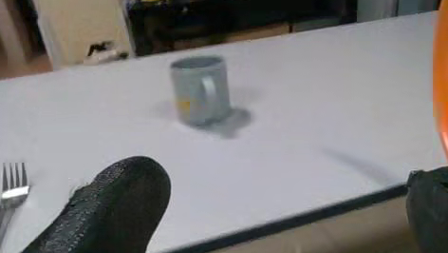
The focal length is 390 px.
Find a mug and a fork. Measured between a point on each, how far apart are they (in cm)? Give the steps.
Mug: at (198, 76), depth ≈ 48.8 cm
Fork: at (15, 185), depth ≈ 40.9 cm
Offset in the image plane ≈ 22.5 cm
Depth offset = 48.8 - 40.9 = 7.9 cm
Total distance = √(offset in the image plane² + depth offset²) = √(22.5² + 7.9²) = 23.8 cm
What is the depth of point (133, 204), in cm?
8.1
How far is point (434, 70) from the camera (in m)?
0.298
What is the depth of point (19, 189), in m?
0.400
